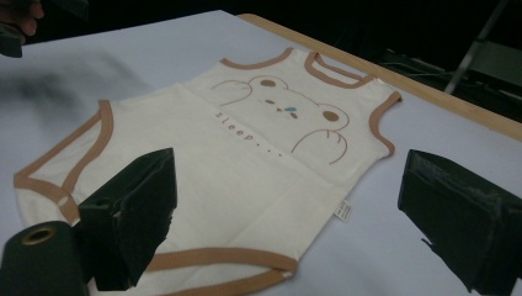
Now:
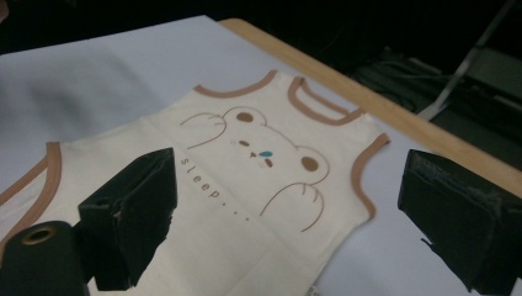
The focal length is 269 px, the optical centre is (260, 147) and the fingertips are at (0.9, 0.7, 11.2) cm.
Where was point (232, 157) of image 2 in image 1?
[260, 111]
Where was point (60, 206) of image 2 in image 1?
[117, 146]
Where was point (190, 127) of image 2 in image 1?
[220, 90]
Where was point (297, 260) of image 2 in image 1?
[328, 183]
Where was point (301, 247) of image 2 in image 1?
[331, 174]
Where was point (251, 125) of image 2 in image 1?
[275, 88]
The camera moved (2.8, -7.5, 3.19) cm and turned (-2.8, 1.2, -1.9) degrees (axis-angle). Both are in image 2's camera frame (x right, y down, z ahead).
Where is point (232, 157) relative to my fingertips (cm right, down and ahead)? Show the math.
Same point in image 1: (260, 111)
Lens distortion: small
Without the rotation = (260, 111) rotated by (2.8, -1.2, 1.9) degrees = (256, 97)
Shift in y = 97 − 157 = -60 px
Pixels from centre = 97 − 147 = -50 px
Depth = (focal length × move down − pixels from centre × move ahead) ÷ shift = (269 × (-7.5) − (-50) × 3.19) ÷ (-60) = (-2017.5 − (-159.5)) ÷ (-60) = -1858 ÷ (-60) = 31.0 cm
Right of the camera = (x − centre x) × depth ÷ focal length = (232 − 260) × 31.0 ÷ 269 = -3.2 cm
Down from the camera = (y − centre y) × depth ÷ focal length = (157 − 147) × 31.0 ÷ 269 = 1.2 cm
Offset = (right, down, depth) − fingertips = (-3.2, 1.2, 31.0) − (0.9, 0.7, 11.2) = (-4.1, 0.5, 19.8) cm
Between the fingers? no
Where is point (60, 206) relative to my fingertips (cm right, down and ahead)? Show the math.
Same point in image 1: (117, 146)
Lens distortion: small
Without the rotation = (117, 146) rotated by (2.8, -1.2, 1.9) degrees = (110, 128)
Shift in y = 128 − 206 = -78 px
Pixels from centre = 128 − 147 = -19 px
Depth = (focal length × move down − pixels from centre × move ahead) ÷ shift = (269 × (-7.5) − (-19) × 3.19) ÷ (-78) = (-2017.5 − (-60.61)) ÷ (-78) = -1956.89 ÷ (-78) = 25.1 cm
Right of the camera ≈ -18.9 cm
Down from the camera ≈ 5.6 cm
Offset = (right, down, depth) − fingertips = (-18.9, 5.6, 25.1) − (0.9, 0.7, 11.2) = (-19.8, 4.9, 13.9) cm
Between the fingers? no
